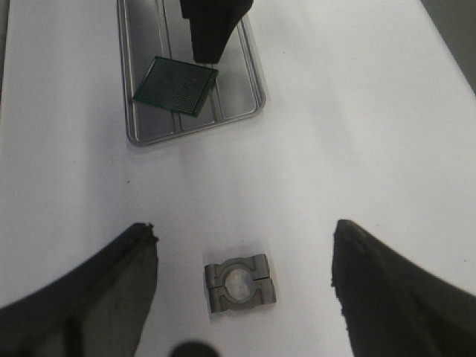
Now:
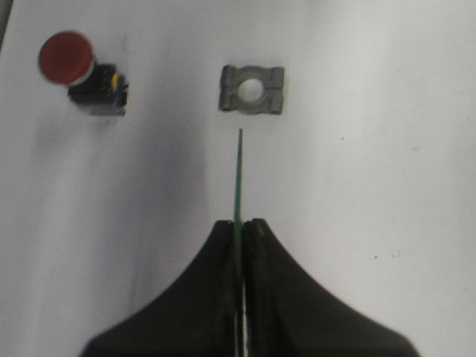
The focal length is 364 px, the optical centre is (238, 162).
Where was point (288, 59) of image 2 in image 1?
[266, 239]
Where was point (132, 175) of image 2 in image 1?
out of view
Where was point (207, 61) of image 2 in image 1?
[188, 260]
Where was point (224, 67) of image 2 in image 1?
[206, 266]
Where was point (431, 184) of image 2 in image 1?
hidden
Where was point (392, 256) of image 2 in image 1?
out of view
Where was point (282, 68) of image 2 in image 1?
[263, 254]
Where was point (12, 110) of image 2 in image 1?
out of view
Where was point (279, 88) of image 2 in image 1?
[266, 277]
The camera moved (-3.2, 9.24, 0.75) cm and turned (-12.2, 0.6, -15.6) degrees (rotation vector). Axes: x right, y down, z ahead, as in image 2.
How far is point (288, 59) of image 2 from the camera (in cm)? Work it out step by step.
In image 1: (266, 239)
Lens distortion: small
Corrected for the turn = (266, 239) rotated by (12.2, -0.6, 15.6) degrees = (251, 165)
Parallax in y = 165 - 59 = 106 px
Pixels from centre = 165 - 162 = 3 px
Depth = (focal length * move down - pixels from centre * move ahead) / parallax = (364 * 9.24 - 3 * 0.75) / 106 = (3363.36 - 2.25) / 106 = 3361.11 / 106 = 31.7 cm
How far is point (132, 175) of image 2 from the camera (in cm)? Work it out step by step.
In image 1: out of view, so can't triangulate
Depth by eye ~ 30.8 cm
